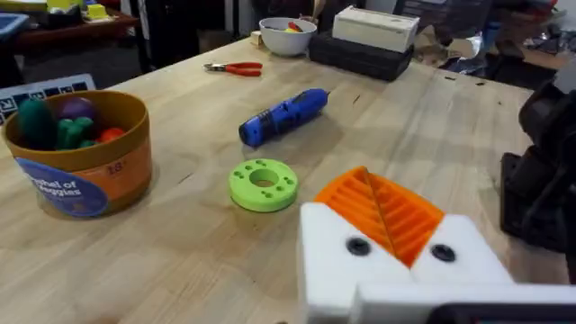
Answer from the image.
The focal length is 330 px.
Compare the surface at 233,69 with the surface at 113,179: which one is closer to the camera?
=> The surface at 113,179
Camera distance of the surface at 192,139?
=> Approximately 20 inches
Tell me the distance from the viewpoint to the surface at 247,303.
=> Approximately 12 inches
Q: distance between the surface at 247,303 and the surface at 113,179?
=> Approximately 8 inches
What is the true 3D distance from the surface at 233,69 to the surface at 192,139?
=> Approximately 12 inches
